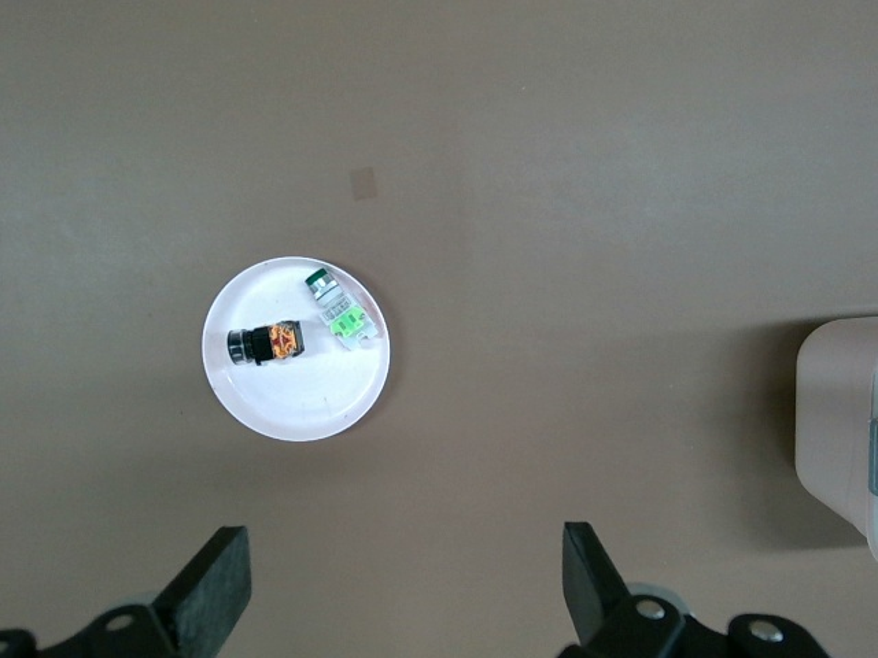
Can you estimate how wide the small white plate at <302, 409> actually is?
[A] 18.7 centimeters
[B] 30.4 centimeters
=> A
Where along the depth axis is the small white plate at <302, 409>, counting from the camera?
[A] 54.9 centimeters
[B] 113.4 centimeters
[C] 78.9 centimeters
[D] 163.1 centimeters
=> A
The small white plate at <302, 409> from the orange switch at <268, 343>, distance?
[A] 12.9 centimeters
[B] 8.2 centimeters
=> B
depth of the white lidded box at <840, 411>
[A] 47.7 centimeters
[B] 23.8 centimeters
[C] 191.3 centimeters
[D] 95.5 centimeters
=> A
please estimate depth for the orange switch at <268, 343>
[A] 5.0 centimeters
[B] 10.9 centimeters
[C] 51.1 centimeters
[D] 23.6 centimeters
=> C
